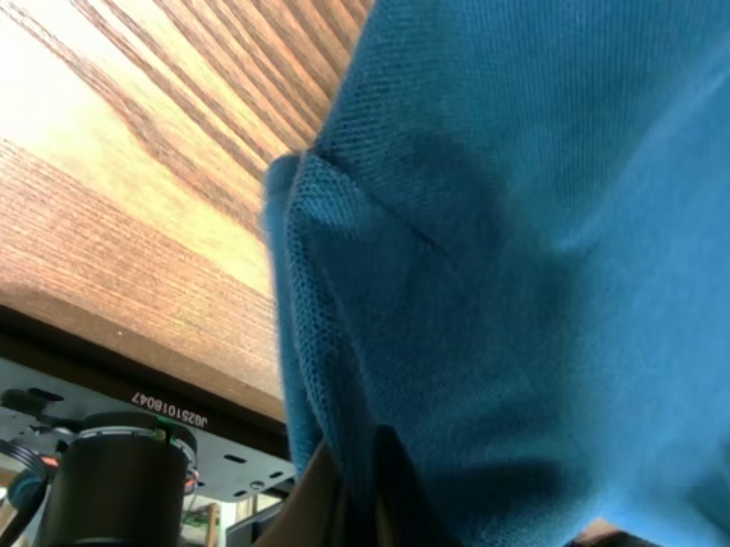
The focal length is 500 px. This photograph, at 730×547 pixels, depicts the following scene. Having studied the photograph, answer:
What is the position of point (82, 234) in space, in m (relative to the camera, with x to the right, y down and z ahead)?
(-0.114, -0.016, 0.199)

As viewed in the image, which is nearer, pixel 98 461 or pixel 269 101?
pixel 269 101

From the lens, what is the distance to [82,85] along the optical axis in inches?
6.26

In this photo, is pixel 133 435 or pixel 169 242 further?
pixel 133 435

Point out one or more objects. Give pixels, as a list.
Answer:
- blue fabric (564, 228)

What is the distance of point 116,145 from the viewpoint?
174 mm

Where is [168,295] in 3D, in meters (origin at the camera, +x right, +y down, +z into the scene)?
(-0.091, 0.010, 0.228)

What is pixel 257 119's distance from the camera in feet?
0.570

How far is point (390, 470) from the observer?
7.2cm

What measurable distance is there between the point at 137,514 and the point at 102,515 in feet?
0.053

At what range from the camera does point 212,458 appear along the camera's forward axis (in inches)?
10.64

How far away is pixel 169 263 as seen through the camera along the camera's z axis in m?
0.215

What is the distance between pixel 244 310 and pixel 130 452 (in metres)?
0.090

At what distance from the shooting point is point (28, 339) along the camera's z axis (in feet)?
0.732

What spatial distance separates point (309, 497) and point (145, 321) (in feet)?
0.654

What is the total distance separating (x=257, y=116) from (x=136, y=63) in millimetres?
41

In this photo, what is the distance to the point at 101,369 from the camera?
0.796ft

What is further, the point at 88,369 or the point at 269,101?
the point at 88,369
